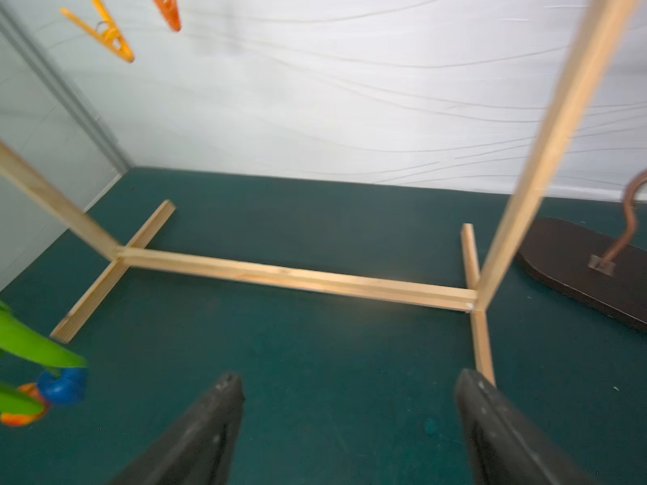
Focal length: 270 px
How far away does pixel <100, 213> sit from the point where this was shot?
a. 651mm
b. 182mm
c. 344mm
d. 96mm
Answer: a. 651mm
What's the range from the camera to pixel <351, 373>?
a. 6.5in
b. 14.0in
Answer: b. 14.0in
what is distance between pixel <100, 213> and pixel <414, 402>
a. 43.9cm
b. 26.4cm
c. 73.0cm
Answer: c. 73.0cm
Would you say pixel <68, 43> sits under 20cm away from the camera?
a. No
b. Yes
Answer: a. No
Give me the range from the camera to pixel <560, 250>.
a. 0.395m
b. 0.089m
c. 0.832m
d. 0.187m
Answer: a. 0.395m
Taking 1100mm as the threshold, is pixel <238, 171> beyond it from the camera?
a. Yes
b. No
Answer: b. No
